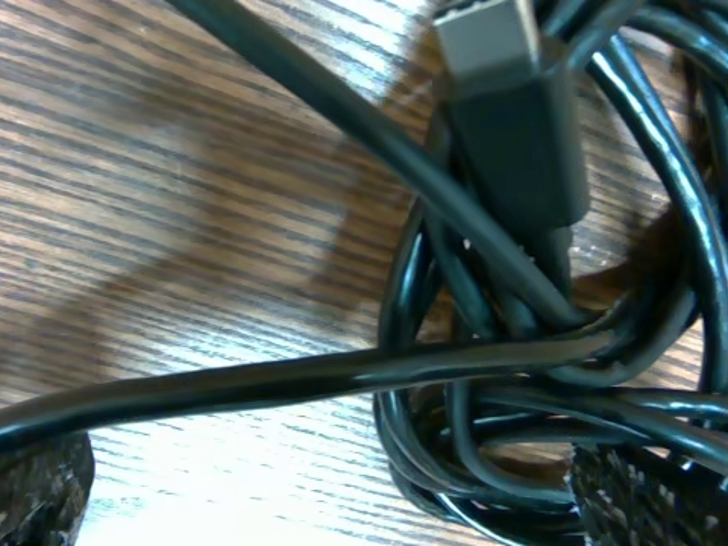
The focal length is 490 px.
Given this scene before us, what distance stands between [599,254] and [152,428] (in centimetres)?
10.8

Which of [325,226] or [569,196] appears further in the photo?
[325,226]

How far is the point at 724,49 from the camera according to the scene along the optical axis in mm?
94

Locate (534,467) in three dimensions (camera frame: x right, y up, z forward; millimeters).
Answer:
(43, -49, 125)

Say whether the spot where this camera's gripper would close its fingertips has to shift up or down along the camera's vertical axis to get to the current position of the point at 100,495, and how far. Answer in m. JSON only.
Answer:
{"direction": "down", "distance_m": 0.018}

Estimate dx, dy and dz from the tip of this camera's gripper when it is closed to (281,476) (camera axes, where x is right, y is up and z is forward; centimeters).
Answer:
(-1.4, -1.5, 2.2)

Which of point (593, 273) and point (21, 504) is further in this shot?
point (593, 273)

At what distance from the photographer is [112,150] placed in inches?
3.65

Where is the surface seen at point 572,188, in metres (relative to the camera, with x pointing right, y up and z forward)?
(0.032, 0.013, 0.078)

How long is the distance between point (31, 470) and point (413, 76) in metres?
0.097

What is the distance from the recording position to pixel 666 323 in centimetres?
10.4

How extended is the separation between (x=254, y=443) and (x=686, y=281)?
10.0 cm

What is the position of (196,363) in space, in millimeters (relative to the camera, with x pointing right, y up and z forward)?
(-37, -20, 106)

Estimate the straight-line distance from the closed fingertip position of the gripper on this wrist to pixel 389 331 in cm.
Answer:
2.5

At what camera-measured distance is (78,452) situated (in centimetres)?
8.9

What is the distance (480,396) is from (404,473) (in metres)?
0.028

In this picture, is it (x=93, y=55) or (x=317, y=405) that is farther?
(x=317, y=405)

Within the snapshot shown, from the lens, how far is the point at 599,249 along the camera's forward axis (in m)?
0.113

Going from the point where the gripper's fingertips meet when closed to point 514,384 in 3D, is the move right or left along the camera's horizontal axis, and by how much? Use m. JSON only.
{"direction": "right", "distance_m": 0.036}

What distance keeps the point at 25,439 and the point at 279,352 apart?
50mm

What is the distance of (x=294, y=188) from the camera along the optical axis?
0.327ft

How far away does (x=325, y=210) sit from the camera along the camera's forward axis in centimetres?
10.2

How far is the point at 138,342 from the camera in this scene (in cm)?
10.3

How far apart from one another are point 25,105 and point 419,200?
0.251 ft

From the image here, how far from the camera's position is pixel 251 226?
100 mm
